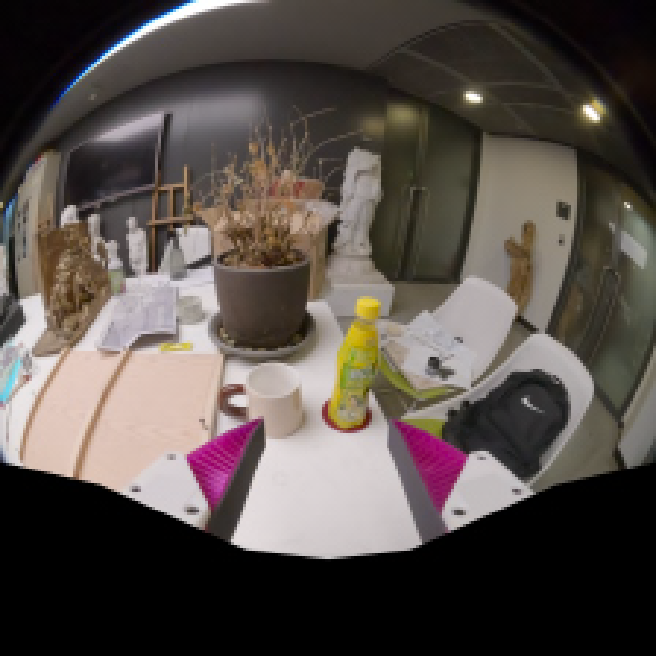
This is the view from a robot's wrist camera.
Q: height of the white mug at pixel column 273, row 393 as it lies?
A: ~93 millimeters
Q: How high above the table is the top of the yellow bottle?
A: ~227 millimeters
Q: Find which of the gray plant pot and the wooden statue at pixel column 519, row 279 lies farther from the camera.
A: The wooden statue
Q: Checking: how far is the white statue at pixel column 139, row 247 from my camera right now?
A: ~1847 millimeters
